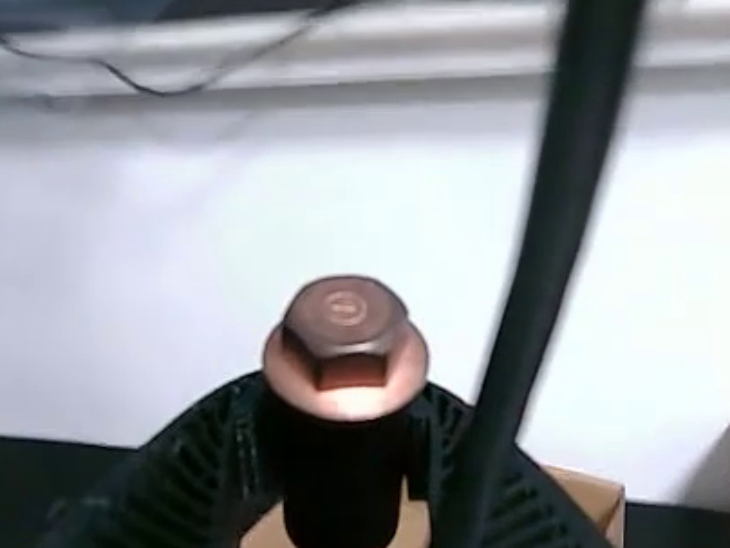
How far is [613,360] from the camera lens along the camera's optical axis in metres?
0.46

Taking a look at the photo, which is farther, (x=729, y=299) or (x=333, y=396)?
(x=729, y=299)

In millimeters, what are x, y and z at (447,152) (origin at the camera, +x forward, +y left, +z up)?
(448, -45, 66)

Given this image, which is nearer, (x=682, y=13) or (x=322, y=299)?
(x=322, y=299)

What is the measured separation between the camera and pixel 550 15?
386 millimetres

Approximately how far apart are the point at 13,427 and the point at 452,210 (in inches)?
14.39

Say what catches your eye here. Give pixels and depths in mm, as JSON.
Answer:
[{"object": "copper bolt", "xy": [346, 349], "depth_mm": 110}, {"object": "black sleeve", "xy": [338, 510], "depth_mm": 123}]

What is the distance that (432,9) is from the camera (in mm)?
406

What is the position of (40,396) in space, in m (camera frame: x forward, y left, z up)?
(0.581, 0.229, -0.087)

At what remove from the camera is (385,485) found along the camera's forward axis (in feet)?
0.40

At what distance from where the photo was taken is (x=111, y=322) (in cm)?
54.5

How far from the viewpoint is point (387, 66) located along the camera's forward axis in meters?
0.42

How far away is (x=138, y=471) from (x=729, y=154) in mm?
380

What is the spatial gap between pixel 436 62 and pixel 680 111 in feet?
0.41

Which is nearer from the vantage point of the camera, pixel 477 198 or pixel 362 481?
pixel 362 481

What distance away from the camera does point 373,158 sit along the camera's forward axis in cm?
46.1

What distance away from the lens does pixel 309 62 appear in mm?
426

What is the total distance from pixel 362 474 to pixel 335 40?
33.2 centimetres
